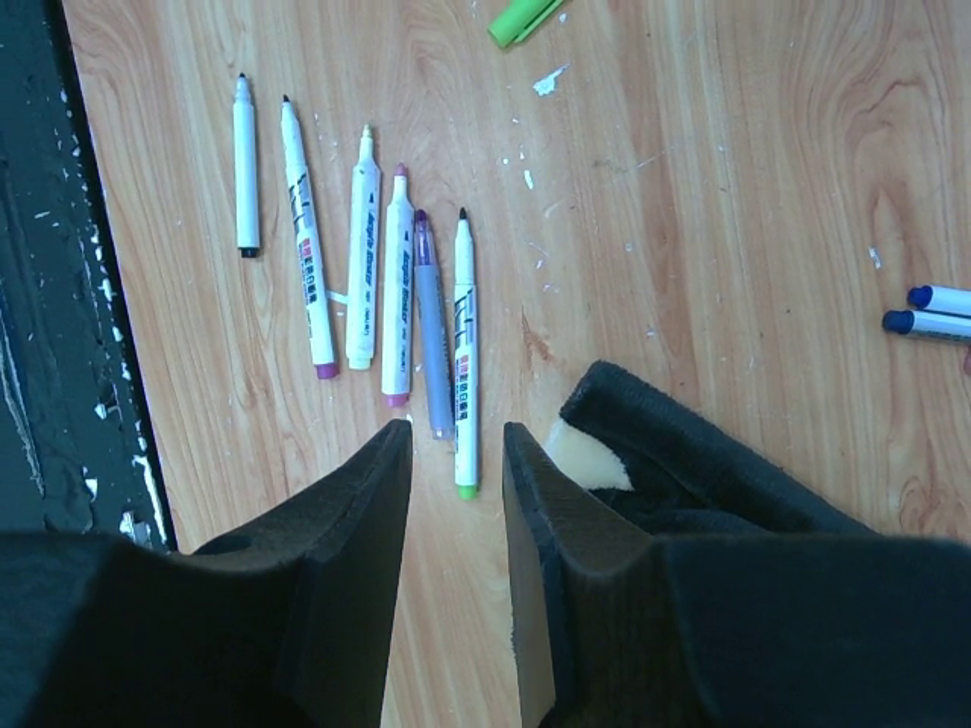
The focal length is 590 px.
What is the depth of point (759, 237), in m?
0.255
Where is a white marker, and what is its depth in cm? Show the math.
Pixel: (366, 182)
Edges: (359, 369), (368, 127)
Size in the image = √((368 - 359)² + (369 - 127)²) = 242 px
Physical size ≈ 11.1 cm
Depth = focal length · physical size / size in the image = 590 · 11.1 / 242 = 27.1 cm
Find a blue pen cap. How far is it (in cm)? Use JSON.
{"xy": [898, 322], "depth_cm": 24.4}
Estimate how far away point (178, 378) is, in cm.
30.0
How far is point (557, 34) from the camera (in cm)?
25.7
